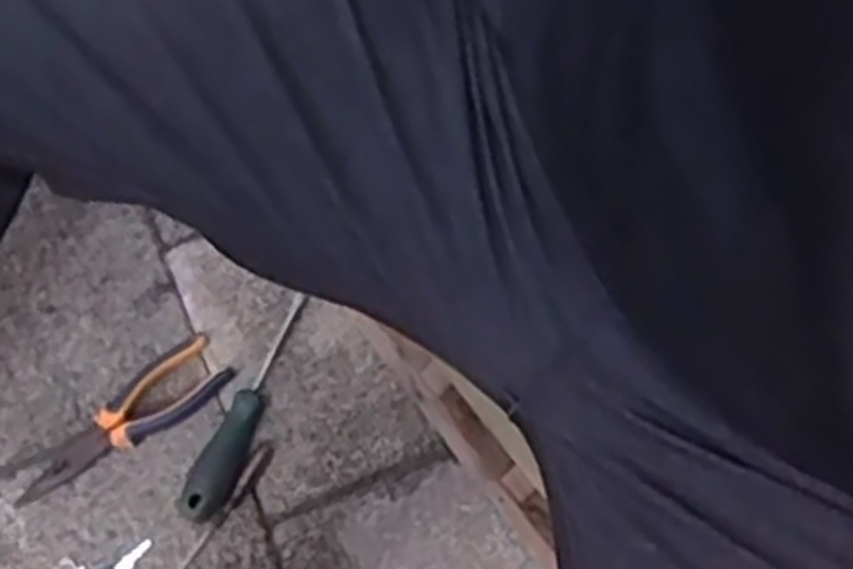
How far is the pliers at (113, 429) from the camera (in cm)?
86.0
